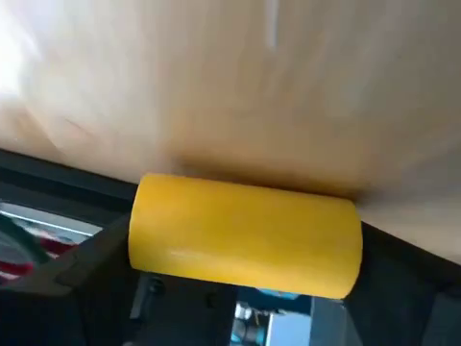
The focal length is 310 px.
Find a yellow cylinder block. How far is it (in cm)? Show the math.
Location: (245, 235)
Opposite edges: (130, 219), (361, 252)
Size in pixels = sqrt((361 - 130)**2 + (252 - 219)**2) = 233 px
Real size ~ 5.8 cm
Depth = focal length * real size / size in pixels = 310 * 5.8 / 233 = 7.7 cm
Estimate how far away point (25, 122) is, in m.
0.096
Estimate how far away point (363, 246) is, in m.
0.081
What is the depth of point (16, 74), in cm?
7.2
